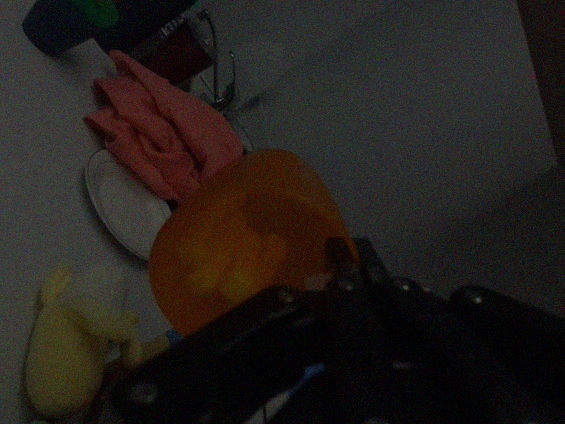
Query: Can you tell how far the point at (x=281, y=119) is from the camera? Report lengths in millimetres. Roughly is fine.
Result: 1334 mm.
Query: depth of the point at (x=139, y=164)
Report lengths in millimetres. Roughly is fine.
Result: Approximately 536 mm.
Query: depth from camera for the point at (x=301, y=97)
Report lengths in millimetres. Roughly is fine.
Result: 1334 mm from the camera.
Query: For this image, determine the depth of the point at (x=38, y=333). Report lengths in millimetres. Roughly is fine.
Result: Looks like 296 mm.
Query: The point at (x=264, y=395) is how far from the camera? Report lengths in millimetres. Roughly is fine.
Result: The camera is 114 mm from the point at (x=264, y=395).
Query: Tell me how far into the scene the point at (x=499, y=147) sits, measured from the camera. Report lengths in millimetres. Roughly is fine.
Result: Estimated at 888 mm.
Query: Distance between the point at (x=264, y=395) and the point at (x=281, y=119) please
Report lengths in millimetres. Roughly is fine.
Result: It comes to 1264 mm.
